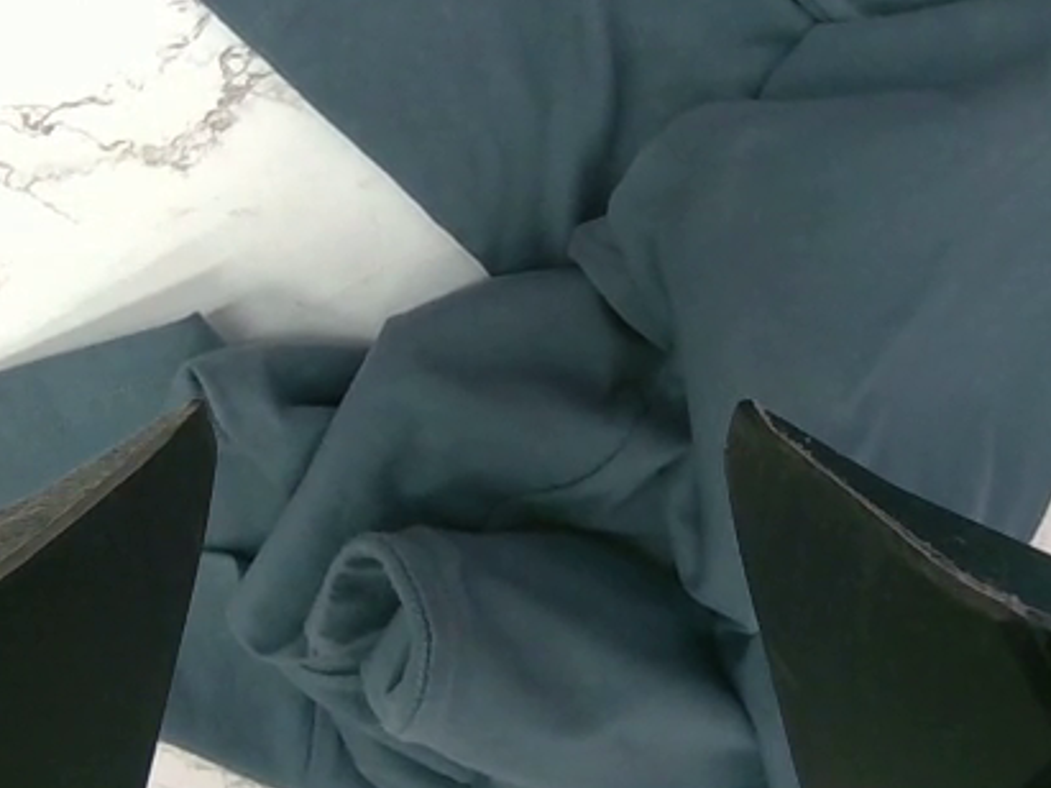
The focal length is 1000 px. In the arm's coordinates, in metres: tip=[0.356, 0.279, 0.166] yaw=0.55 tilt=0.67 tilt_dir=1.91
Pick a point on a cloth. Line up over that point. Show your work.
Cloth: at (781, 14)
Going straight down, the gripper lands at: (387, 258)
Error right in the image ≈ 0.112 m
Error up in the image ≈ 0.071 m
Image right, in the arm's axes = (cos(yaw), sin(yaw)) = (cos(0.55), sin(0.55)) = (0.853, 0.523)
Image up, in the arm's axes = (-sin(yaw), cos(yaw)) = (-0.523, 0.853)
Move = error right × image right + error up × image up = 0.112 × (0.853, 0.523) + 0.071 × (-0.523, 0.853) = (0.058, 0.119) m
Goal = tip + move = (0.356, 0.279) + (0.058, 0.119) = (0.414, 0.398) m
Length of the move = √(0.058² + 0.119²) = 0.132 m
Already lined up (within 0.02 m)? 0.132 ≥ 0.02, so no
